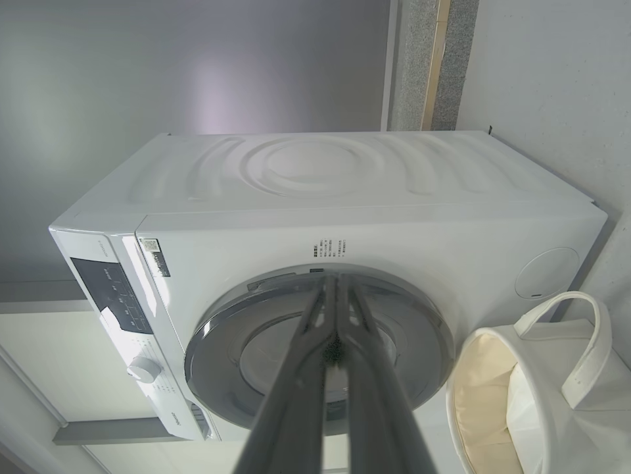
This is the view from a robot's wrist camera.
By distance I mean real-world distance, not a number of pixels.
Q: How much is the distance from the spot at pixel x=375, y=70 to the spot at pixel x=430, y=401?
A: ~1101 millimeters
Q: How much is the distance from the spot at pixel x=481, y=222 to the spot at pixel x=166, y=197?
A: ~482 millimeters
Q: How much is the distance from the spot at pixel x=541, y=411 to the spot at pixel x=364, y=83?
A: ~1157 millimeters
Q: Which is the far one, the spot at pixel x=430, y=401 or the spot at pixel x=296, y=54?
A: That's the spot at pixel x=296, y=54.
